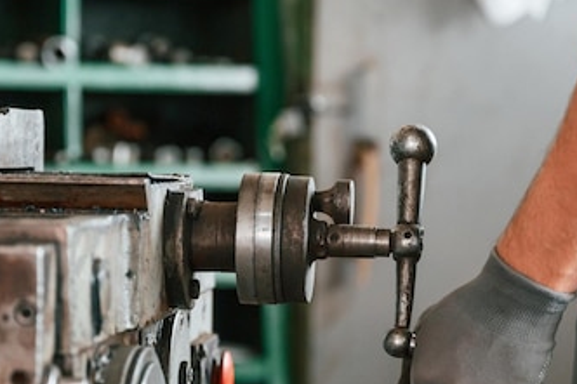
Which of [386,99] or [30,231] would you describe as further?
[386,99]

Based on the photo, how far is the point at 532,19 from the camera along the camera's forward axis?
289cm

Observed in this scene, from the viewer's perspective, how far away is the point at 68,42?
10.6 ft

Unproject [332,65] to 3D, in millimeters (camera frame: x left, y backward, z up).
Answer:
(-102, -2921, 291)

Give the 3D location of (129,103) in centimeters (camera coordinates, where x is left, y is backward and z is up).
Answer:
(46, -367, 26)

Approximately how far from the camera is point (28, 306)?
89 centimetres

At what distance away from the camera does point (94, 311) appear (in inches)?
38.7

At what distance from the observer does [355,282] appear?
2.89 m

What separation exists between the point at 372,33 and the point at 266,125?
23.2 inches

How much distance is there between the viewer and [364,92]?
9.56 feet

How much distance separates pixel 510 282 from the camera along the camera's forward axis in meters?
1.15

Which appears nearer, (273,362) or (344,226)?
(344,226)

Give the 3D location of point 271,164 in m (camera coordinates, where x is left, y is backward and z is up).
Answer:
(0.04, -3.38, 0.07)

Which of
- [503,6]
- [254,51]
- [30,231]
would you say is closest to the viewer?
[30,231]

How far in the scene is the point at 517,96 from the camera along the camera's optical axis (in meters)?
2.91

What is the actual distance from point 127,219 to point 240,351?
238 cm

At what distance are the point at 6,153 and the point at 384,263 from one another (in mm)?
1715

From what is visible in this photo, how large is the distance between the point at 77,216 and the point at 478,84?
1.98 metres

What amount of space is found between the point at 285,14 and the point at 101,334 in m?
2.36

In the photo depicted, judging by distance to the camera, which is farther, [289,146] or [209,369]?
[289,146]

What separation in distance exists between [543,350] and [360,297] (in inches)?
68.5

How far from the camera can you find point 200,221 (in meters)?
1.18

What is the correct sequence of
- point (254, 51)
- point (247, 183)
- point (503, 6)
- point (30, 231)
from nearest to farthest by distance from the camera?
point (30, 231)
point (247, 183)
point (503, 6)
point (254, 51)
